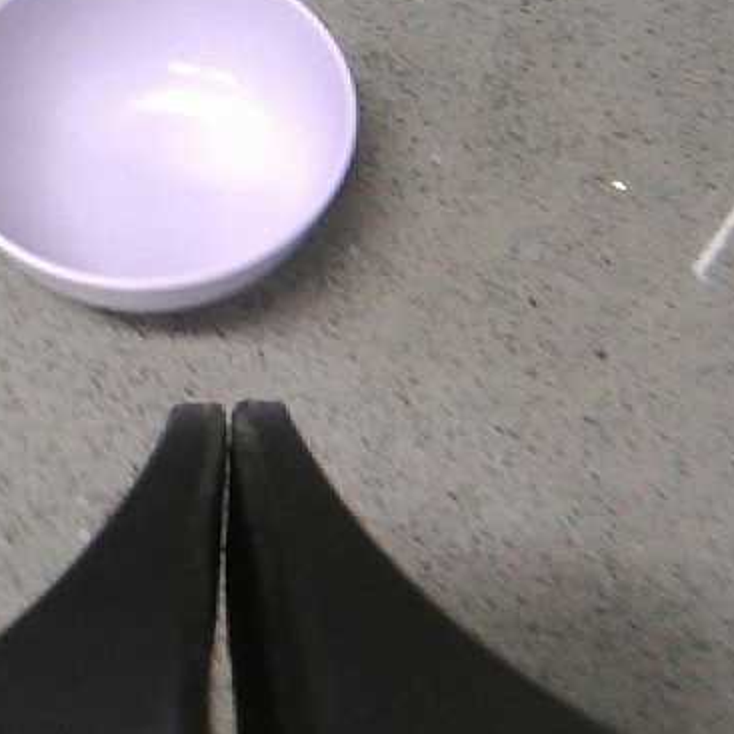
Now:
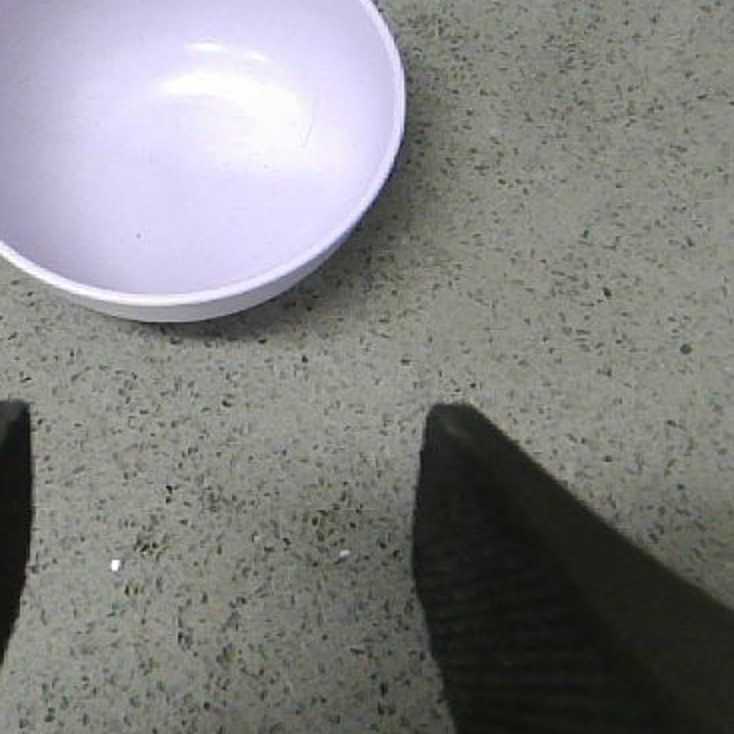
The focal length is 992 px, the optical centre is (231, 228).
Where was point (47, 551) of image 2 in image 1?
[20, 521]
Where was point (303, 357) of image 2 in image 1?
[260, 352]
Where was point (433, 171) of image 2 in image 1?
[380, 189]
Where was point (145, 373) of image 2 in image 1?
[114, 361]
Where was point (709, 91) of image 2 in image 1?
[625, 129]
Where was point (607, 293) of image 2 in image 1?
[533, 303]
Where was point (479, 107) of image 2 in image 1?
[422, 135]
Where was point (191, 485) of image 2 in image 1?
hidden
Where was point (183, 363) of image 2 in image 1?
[149, 353]
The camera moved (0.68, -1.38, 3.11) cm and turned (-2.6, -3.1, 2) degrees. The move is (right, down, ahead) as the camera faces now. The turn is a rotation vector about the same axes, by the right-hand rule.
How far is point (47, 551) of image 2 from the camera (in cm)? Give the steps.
Same point in image 1: (20, 521)
Lens distortion: small
Corrected for the turn = (20, 521) rotated by (2.6, 3.1, -2) degrees = (87, 476)
Shift in y = 476 − 551 = -75 px
Pixels from centre = 476 − 228 = 248 px
Depth = (focal length × move down − pixels from centre × move ahead) / shift = (992 × (-1.38) − 248 × 3.11) / (-75) = (-1368.96 − 771.28) / (-75) = -2140.24 / (-75) = 28.5 cm
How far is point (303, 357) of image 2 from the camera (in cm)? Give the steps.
Same point in image 1: (260, 352)
Lens distortion: small
Corrected for the turn = (260, 352) rotated by (2.6, 3.1, -2) degrees = (317, 305)
Shift in y = 305 − 357 = -52 px
Pixels from centre = 305 − 228 = 77 px
Depth = (focal length × move down − pixels from centre × move ahead) / shift = (992 × (-1.38) − 77 × 3.11) / (-52) = (-1368.96 − 239.47) / (-52) = -1608.43 / (-52) = 30.9 cm
